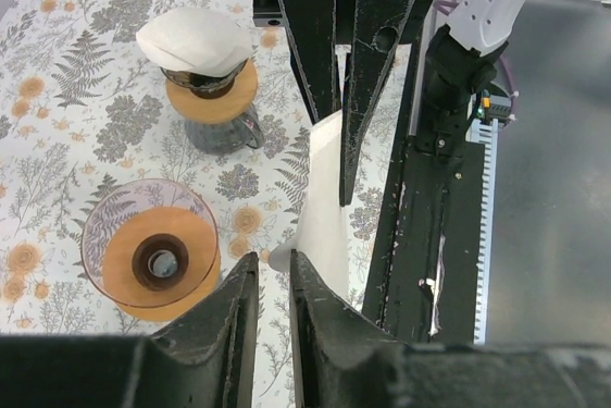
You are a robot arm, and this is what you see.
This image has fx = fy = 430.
> What distance separates the white paper at pixel x=198, y=40 from the camera? No need to be exact.
50 cm
> From this photo, how wide is the white paper at pixel x=198, y=40? No need to be exact.
7 cm
> How long is the white paper at pixel x=198, y=40, measured along its longest visible side? No need to be exact.
13 cm
